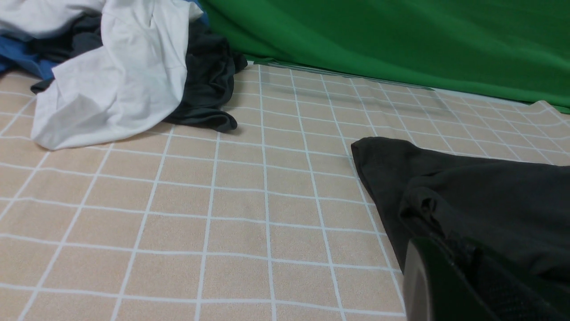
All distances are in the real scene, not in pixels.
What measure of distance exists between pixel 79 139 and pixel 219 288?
0.659 feet

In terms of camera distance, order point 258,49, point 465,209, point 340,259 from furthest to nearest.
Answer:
point 258,49
point 465,209
point 340,259

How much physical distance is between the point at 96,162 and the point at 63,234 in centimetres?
8.7

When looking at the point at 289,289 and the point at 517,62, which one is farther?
the point at 517,62

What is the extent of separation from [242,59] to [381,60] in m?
0.228

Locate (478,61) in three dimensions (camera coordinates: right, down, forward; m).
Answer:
(0.313, -0.169, 0.658)

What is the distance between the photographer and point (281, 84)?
1.843 feet

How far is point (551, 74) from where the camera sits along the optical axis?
682mm

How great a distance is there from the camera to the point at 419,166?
42.2cm

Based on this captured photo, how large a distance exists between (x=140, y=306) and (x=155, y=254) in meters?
0.042

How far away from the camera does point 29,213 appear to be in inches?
11.36

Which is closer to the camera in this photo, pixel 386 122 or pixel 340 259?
pixel 340 259

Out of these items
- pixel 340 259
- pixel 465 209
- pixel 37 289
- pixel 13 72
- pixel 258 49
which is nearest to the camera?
pixel 37 289

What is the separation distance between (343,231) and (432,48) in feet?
1.398

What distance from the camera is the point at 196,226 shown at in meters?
0.310

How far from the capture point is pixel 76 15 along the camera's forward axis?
1.496 feet

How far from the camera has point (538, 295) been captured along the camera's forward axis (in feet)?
0.270

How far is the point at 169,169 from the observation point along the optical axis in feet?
1.183

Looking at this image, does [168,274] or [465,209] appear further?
[465,209]

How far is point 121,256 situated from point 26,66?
0.963ft

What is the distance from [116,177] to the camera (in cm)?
33.8

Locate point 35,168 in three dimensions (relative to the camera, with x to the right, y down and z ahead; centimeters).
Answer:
(-20.4, 0.2, 32.8)

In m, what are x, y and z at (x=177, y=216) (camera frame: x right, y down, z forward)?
(-0.085, 0.040, 0.314)
